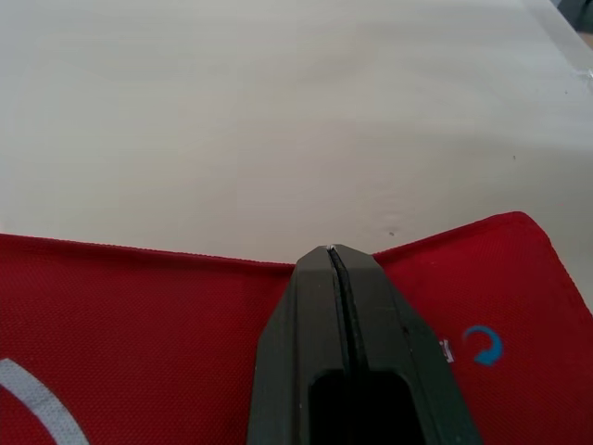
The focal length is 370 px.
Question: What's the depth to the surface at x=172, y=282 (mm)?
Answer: 94

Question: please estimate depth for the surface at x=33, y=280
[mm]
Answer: 89

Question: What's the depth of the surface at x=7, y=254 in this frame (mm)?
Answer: 92

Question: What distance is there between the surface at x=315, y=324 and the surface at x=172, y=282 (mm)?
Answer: 46

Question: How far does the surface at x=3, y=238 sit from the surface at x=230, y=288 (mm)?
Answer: 62

